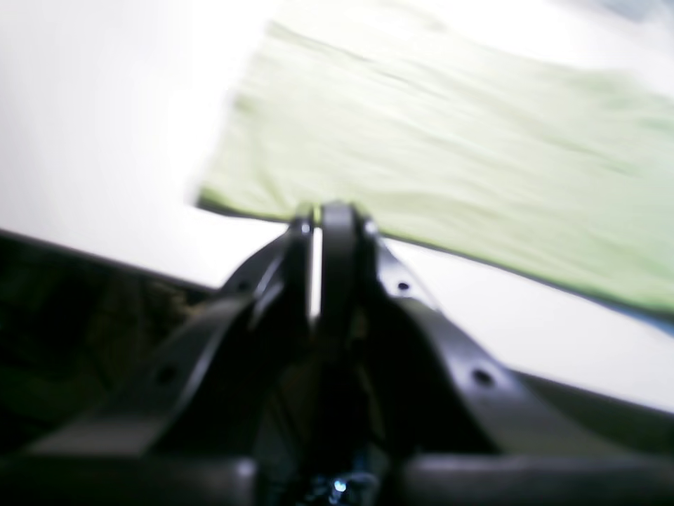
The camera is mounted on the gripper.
Does the spot at pixel (508, 254) fall at a range of less than 50 cm from the camera?

yes

How far is the spot at pixel (190, 167) from where the picture was taken? A rough figure will do.

26 cm

The spot at pixel (595, 50) nearer to the lens than the spot at pixel (423, 55)?

no

For this photo, is the spot at pixel (458, 29) or the spot at pixel (434, 161) closer to the camera?

the spot at pixel (434, 161)

